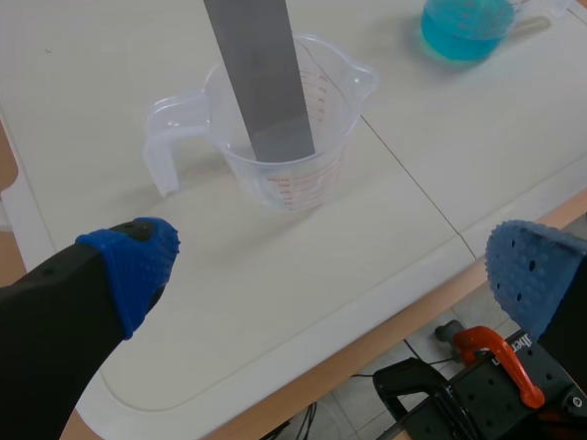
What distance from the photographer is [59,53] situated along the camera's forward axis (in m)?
0.339

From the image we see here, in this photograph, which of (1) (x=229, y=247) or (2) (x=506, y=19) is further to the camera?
(2) (x=506, y=19)

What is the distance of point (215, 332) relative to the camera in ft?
0.806

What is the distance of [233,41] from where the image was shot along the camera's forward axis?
7.94 inches

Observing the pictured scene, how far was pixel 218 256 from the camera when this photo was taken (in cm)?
26.7

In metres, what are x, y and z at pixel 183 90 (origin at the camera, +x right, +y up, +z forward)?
(-0.092, 0.108, 0.326)

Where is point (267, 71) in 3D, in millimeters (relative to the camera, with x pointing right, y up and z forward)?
(-15, 83, 219)

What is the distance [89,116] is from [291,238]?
7.53 inches

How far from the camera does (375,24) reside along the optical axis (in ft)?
1.201

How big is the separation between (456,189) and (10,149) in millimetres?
338

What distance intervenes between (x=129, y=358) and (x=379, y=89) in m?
0.278

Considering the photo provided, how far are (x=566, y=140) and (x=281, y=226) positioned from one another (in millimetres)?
245

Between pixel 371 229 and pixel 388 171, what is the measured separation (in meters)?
0.051

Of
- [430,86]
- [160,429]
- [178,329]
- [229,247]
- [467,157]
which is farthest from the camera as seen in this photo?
[430,86]

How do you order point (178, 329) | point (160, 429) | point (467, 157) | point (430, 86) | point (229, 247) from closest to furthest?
point (160, 429), point (178, 329), point (229, 247), point (467, 157), point (430, 86)

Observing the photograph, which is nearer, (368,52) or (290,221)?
(290,221)

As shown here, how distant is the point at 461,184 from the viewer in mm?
295

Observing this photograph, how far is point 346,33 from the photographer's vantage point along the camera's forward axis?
0.360 m

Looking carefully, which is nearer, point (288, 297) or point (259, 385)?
point (259, 385)

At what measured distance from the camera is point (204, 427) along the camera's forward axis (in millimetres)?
224

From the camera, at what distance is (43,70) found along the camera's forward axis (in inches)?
12.99

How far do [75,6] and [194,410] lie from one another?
1.208 feet

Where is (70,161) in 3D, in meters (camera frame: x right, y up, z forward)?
(-0.167, 0.044, 0.294)
